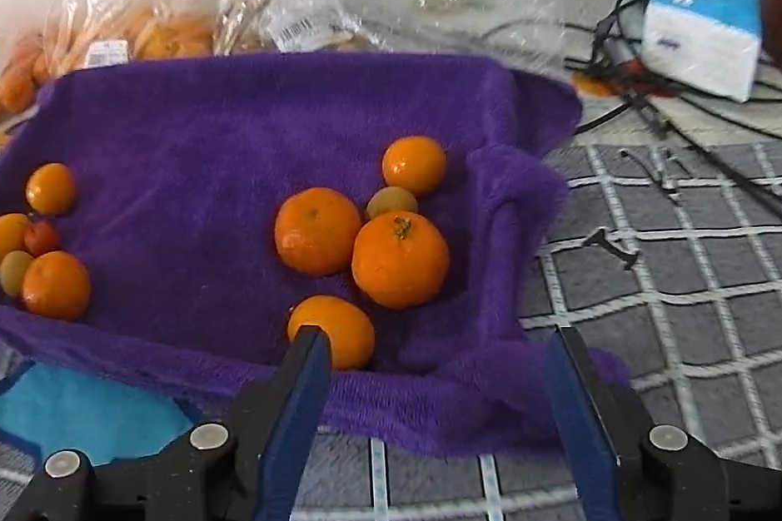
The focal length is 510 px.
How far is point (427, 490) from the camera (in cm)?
17.4
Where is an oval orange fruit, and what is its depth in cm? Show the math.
Pixel: (346, 326)
Endpoints: (296, 306), (371, 354)
Size in pixels = √((371 − 296)² + (354 − 306)²) = 89 px
Actual size ≈ 3.6 cm
Distance = focal length × actual size / size in pixels = 510 × 3.6 / 89 = 20.6 cm
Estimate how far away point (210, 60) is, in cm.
30.8
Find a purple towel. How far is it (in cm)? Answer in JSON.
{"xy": [185, 157], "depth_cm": 29.1}
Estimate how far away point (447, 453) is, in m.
0.181
